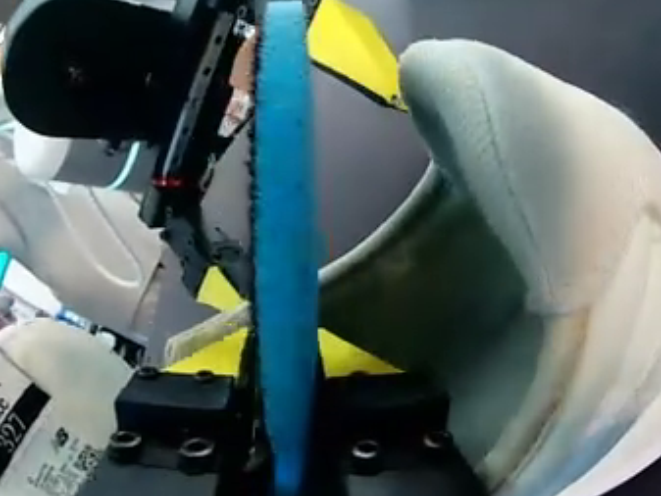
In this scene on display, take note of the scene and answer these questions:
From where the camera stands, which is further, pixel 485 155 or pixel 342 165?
pixel 342 165

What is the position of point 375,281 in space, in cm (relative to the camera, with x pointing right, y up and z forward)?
(1.3, -1.0, 11.6)

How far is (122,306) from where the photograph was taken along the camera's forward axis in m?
0.862

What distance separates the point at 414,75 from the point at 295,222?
0.037m

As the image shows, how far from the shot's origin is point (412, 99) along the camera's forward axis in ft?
0.252

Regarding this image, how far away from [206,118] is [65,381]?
5.07 inches

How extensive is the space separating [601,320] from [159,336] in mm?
574

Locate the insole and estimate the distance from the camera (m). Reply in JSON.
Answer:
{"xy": [285, 228], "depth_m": 0.062}

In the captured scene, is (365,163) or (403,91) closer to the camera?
(403,91)

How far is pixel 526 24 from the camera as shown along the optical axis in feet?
0.741

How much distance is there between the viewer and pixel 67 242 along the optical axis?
76.2 cm

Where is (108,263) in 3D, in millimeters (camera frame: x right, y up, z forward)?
(-480, -48, 814)

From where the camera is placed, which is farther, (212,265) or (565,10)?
(565,10)

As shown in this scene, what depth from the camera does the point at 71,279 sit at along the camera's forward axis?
0.796 m

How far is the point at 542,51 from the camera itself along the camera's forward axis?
205 millimetres

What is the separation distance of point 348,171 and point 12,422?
304mm

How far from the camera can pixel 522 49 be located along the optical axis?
0.221 m

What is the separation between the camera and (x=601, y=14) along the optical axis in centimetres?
17.1
